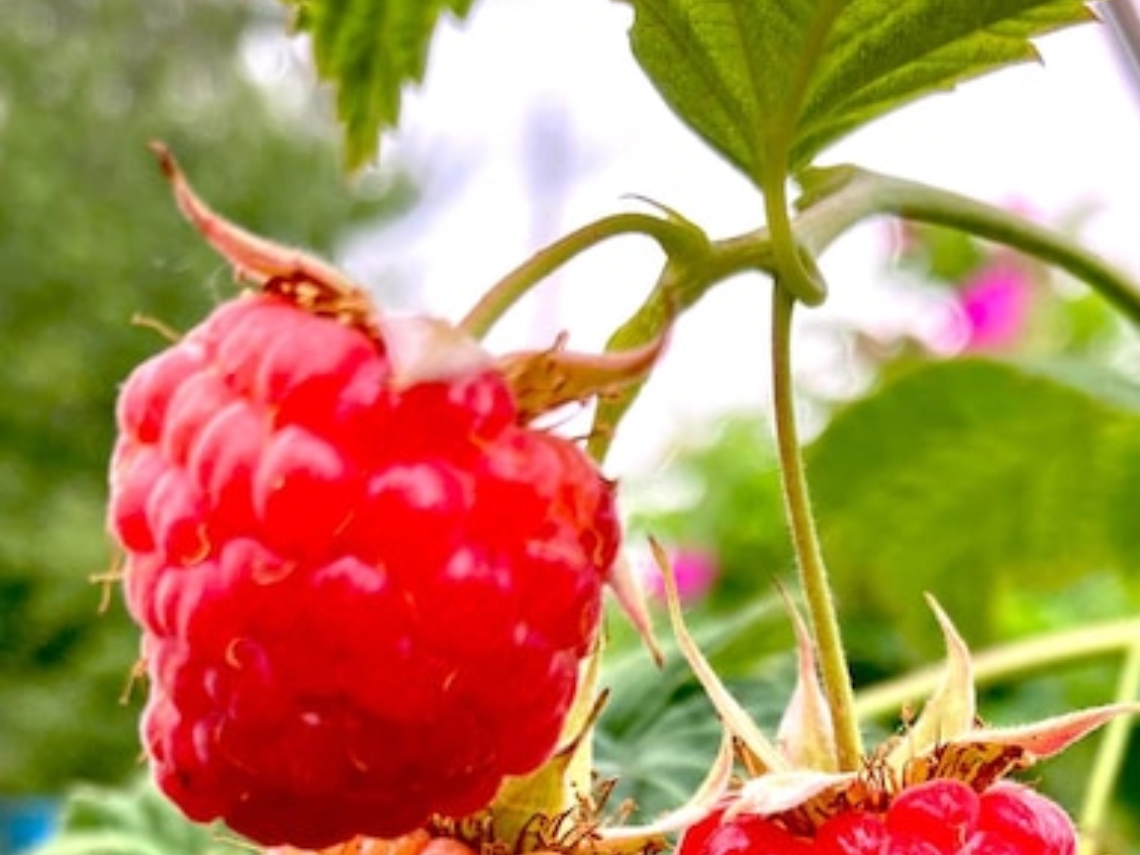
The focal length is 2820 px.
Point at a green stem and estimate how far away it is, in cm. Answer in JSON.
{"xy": [811, 538], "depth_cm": 12.1}
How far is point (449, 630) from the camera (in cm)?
10.7
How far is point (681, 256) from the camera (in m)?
0.12
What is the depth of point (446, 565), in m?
0.11
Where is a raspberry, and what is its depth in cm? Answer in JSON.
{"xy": [348, 574], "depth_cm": 10.6}
